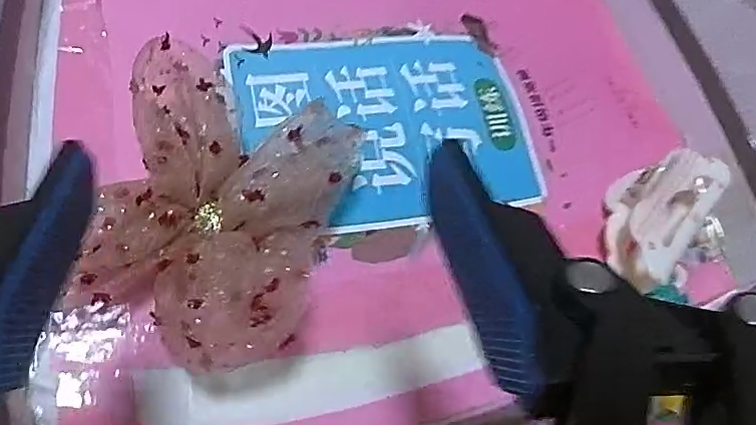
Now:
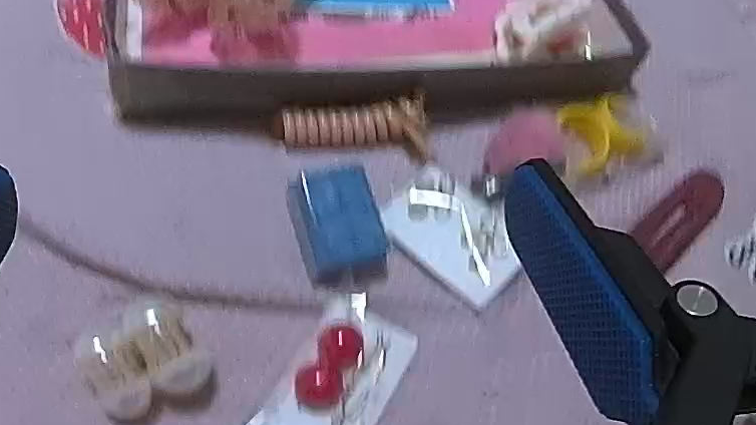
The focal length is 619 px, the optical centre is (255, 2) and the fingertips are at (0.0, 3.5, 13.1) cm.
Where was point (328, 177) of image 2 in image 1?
out of view
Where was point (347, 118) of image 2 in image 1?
out of view
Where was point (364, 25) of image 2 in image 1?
[415, 251]
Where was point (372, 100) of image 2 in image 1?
out of view
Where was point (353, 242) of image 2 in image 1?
out of view
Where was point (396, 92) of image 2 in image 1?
out of view
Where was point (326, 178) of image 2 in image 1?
out of view
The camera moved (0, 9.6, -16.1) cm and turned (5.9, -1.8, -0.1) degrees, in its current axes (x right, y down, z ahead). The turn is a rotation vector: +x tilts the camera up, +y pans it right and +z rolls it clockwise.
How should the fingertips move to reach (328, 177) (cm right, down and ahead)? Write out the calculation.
Match in image 1: out of view, so can't triangulate
Depth by eye ≈ 24.4 cm
Right of the camera ≈ 3.0 cm
Down from the camera ≈ 7.2 cm
Offset = (right, down, depth) - fingertips = (3.0, 7.2, 24.4) - (0.0, 3.5, 13.1) = (3.0, 3.7, 11.3) cm
Between the fingers? no
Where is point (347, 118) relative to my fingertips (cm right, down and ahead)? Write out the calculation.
Match in image 1: out of view, so can't triangulate
Depth by eye ≈ 28.2 cm
Right of the camera ≈ 4.3 cm
Down from the camera ≈ 5.4 cm
Offset = (right, down, depth) - fingertips = (4.3, 5.4, 28.2) - (0.0, 3.5, 13.1) = (4.3, 1.9, 15.1) cm
Between the fingers? no
